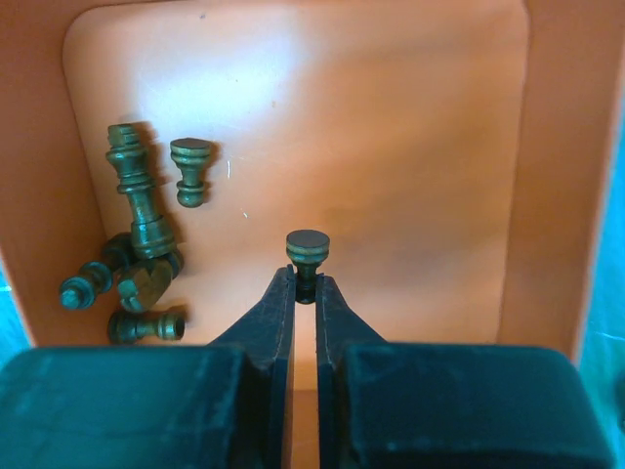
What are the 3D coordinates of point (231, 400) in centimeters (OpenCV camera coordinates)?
(-0.9, 1.9, 4.3)

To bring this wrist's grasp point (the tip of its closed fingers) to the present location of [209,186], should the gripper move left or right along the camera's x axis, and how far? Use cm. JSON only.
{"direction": "left", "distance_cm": 4.3}

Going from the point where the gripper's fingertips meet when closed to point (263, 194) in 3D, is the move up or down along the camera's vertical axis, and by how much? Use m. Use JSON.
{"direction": "up", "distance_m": 0.035}

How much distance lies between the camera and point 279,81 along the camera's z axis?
0.152 meters

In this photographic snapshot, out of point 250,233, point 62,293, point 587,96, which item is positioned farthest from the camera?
point 250,233

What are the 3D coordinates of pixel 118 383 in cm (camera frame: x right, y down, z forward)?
(-1.7, 1.3, 3.2)

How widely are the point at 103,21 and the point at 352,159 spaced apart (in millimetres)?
111

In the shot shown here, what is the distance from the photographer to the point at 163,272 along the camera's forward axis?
0.160m

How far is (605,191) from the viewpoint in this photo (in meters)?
0.106

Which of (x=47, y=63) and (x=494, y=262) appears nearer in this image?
(x=47, y=63)

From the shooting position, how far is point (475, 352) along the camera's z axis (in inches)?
1.35

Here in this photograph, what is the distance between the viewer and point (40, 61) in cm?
13.7

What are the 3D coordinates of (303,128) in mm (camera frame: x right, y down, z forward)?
(-4, -44, 158)

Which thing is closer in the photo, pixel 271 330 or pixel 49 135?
pixel 271 330

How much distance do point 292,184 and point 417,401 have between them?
0.140 metres

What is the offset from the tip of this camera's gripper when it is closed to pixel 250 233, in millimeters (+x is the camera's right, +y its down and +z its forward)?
(-26, -19, 24)

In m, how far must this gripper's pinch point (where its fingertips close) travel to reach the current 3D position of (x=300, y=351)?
0.062

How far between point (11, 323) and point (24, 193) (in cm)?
10.7

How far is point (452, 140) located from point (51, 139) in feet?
0.515

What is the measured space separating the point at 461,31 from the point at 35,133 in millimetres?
161

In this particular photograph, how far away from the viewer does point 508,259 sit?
0.174m

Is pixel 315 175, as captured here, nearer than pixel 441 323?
Yes

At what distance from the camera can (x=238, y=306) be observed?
0.611 feet

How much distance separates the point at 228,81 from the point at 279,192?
50mm

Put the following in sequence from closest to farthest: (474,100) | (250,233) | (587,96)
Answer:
(587,96), (474,100), (250,233)

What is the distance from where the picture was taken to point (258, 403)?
2.03 inches

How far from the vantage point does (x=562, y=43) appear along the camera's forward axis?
0.123 m
